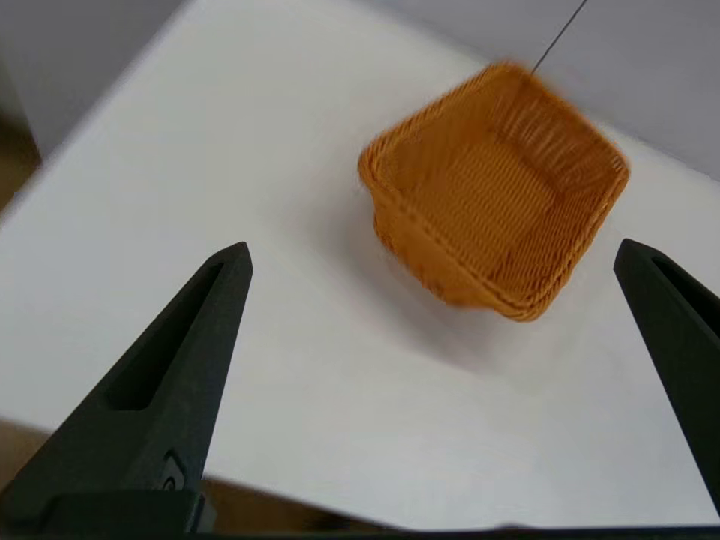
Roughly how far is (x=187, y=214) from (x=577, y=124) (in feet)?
1.32

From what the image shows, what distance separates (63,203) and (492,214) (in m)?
0.39

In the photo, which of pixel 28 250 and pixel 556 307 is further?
pixel 556 307

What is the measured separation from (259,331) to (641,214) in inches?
20.46

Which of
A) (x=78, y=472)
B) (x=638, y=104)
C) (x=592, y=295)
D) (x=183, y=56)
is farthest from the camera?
(x=638, y=104)

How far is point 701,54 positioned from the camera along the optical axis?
55.0cm

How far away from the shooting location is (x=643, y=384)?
49.5cm

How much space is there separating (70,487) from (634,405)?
54.1cm

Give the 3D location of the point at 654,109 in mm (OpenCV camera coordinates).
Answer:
(407, -223, 633)

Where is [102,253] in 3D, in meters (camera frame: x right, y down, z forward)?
(-0.185, -0.012, 0.367)

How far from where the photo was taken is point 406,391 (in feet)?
1.32

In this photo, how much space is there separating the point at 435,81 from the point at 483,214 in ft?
0.59

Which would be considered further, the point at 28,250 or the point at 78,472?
the point at 28,250

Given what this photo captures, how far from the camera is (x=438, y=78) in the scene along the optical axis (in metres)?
0.57

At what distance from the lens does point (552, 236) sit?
0.48m

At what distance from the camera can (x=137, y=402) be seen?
81mm

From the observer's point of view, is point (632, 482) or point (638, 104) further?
point (638, 104)

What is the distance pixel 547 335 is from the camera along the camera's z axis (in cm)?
47.7

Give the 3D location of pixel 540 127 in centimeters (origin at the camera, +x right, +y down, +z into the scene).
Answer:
(20.5, -16.1, 53.1)

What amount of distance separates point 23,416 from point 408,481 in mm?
261

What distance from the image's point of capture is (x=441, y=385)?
0.41 metres

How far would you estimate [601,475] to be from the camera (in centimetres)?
43.3

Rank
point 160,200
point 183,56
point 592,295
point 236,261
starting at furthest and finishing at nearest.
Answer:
point 592,295 > point 183,56 > point 160,200 > point 236,261
